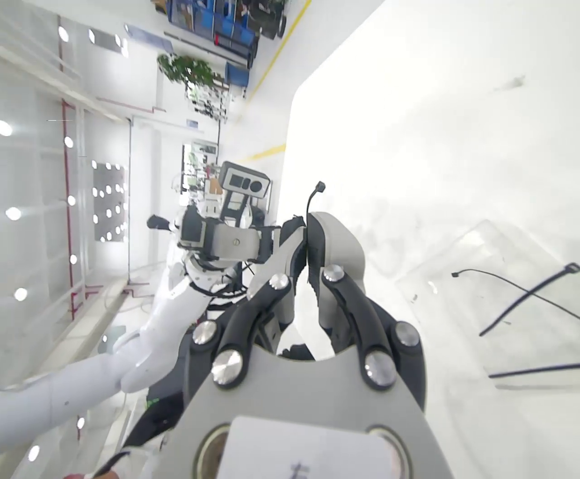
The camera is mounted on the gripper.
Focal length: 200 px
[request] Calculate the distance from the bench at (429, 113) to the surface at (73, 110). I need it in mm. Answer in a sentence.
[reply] A string stretched from the bench at (429, 113) to the surface at (73, 110) would measure 7904 millimetres.
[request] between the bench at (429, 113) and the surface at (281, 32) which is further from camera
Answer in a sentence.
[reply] Between the bench at (429, 113) and the surface at (281, 32), the greater distance from the camera belongs to the surface at (281, 32).
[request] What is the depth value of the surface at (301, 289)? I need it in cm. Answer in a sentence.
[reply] Relative to the camera, the surface at (301, 289) sits at a depth of 44.9 centimetres.
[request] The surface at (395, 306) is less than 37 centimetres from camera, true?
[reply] yep
